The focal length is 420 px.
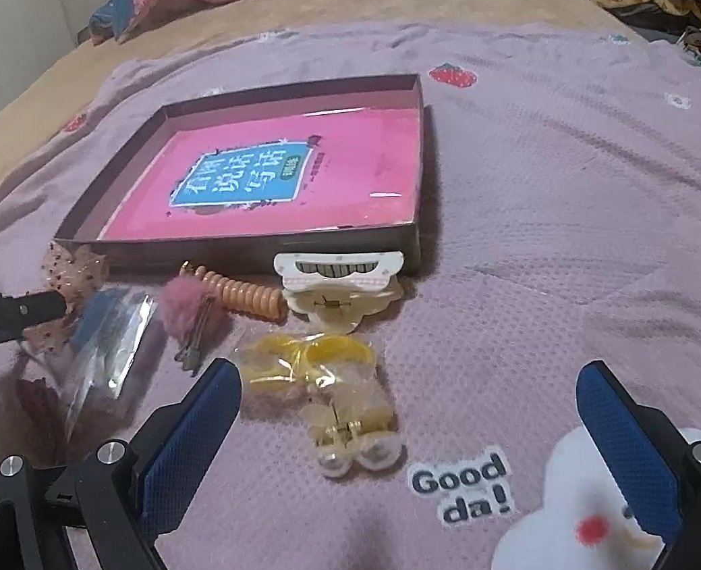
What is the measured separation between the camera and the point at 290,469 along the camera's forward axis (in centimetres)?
19.2

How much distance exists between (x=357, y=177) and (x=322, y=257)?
10.9cm

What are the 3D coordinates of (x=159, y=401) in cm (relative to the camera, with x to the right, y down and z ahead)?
(-11.5, 7.0, 22.3)

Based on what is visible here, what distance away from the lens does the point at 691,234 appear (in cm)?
22.5

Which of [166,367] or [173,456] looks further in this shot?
[166,367]

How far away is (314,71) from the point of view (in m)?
0.476

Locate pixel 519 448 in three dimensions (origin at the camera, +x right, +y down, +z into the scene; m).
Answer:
(0.078, 0.080, 0.175)

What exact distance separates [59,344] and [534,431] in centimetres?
29.9

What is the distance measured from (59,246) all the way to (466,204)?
33.2 centimetres

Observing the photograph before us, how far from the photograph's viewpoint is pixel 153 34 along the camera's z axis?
1005 mm

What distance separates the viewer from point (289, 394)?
0.217 metres

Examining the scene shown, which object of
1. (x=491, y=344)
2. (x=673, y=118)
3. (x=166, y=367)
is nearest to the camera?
(x=491, y=344)

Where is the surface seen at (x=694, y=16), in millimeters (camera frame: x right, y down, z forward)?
(1300, -1030, 922)

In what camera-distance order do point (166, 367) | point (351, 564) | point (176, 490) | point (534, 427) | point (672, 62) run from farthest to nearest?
1. point (672, 62)
2. point (166, 367)
3. point (534, 427)
4. point (351, 564)
5. point (176, 490)

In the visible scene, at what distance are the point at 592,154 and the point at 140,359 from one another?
1.238 ft

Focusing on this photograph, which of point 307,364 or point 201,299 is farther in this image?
point 201,299

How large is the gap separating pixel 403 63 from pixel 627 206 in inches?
13.21

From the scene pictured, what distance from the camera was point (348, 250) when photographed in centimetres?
24.3

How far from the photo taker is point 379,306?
233 millimetres

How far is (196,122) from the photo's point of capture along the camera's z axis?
17.07 inches

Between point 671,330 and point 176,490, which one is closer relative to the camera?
point 176,490

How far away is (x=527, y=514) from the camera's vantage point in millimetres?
156

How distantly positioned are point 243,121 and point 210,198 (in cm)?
13.8
